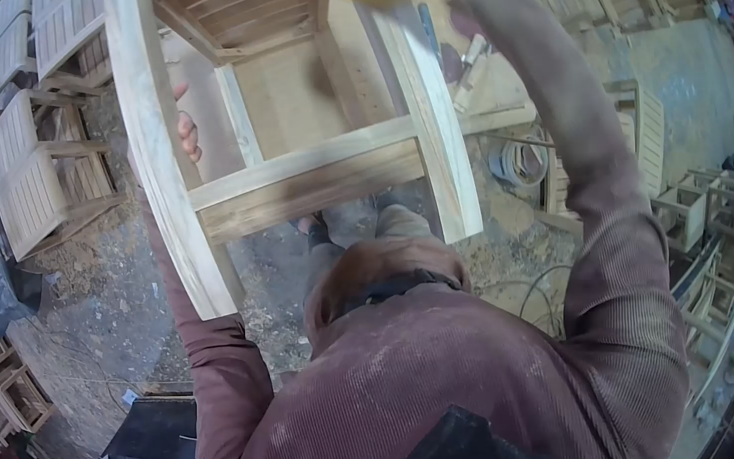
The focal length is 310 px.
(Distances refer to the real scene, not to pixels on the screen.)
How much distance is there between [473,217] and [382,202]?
31.45 inches

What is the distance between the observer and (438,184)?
279 millimetres

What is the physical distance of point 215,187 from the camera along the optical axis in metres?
0.25

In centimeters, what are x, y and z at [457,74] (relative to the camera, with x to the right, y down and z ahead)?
(26.0, -41.0, 73.7)

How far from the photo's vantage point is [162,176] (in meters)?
0.23

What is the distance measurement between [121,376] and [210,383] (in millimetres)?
1902

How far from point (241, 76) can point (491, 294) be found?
1.42 m

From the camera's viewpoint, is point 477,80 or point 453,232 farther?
point 477,80

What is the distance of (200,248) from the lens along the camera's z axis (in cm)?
25.7

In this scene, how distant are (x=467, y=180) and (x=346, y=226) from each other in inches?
39.06

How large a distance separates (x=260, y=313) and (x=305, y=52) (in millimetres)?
1107

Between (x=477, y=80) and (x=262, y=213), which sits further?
(x=477, y=80)

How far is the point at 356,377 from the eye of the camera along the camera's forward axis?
193 millimetres

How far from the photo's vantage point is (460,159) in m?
0.28

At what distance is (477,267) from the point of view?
4.579 feet

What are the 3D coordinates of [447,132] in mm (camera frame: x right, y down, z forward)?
(77, -89, 271)

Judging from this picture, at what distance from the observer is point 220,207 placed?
0.856 feet

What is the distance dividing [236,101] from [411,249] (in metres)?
0.53

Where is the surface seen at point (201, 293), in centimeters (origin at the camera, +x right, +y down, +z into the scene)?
(-16.0, 6.5, 26.7)

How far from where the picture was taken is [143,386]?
4.363 feet
